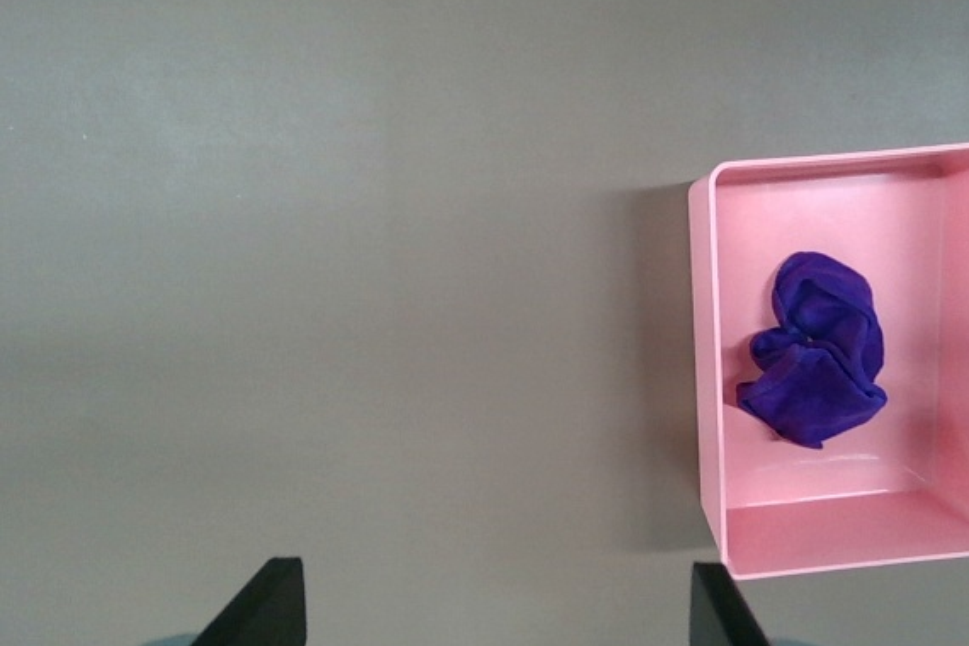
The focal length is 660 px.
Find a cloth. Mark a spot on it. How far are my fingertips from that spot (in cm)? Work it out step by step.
Where the fingertips would meet: pixel (505, 577), depth ≈ 16.4 cm
Cloth: pixel (815, 352), depth ≈ 52.0 cm
Forward = object depth - fingertip depth = 52.0 - 16.4 = 35.6 cm
Right of the fingertips ≈ 22.2 cm
Down from the fingertips ≈ -4.8 cm
Straight-line distance = √(forward² + right² + down²) = √(35.6² + 22.2² + (-4.8)²) = 42.2 cm
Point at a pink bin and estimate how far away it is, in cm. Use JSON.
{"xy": [704, 352], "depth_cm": 52.8}
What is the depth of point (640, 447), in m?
0.593
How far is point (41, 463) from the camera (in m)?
0.578
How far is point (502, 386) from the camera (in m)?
0.578
